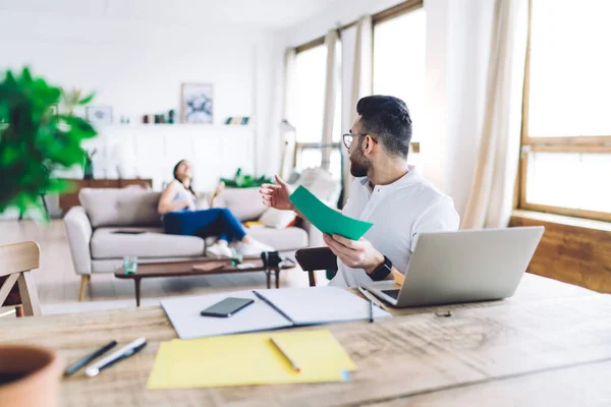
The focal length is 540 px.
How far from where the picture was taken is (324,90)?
25.6 feet

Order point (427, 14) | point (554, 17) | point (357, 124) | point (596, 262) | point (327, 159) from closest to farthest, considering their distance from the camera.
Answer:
1. point (357, 124)
2. point (596, 262)
3. point (554, 17)
4. point (427, 14)
5. point (327, 159)

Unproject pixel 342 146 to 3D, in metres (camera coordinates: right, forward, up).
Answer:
(0.49, 7.13, 0.76)

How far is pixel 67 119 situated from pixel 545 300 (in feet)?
4.10

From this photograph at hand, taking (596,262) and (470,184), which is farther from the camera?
(470,184)

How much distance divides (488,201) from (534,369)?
12.2 ft

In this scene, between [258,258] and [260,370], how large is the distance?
345 cm

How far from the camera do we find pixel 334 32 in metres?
7.21

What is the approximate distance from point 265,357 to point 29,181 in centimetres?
55

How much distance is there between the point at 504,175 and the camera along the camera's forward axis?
14.4 ft

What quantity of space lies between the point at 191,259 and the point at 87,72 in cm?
526

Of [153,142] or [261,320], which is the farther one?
[153,142]

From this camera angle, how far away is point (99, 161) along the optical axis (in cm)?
827

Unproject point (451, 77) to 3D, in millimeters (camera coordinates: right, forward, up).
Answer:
(1305, 4809, 1123)

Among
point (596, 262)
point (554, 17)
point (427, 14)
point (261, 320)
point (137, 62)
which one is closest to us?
point (261, 320)

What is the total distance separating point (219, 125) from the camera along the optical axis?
9031 millimetres

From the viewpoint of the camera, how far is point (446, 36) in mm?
4777

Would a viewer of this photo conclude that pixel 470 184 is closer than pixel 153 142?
Yes

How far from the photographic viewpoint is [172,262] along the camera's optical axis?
424cm

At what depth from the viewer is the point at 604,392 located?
0.89 meters

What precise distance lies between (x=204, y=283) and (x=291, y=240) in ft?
2.92

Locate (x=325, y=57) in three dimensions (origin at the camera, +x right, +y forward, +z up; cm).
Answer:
(30, 805, 219)

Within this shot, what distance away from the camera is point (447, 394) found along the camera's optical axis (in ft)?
2.84
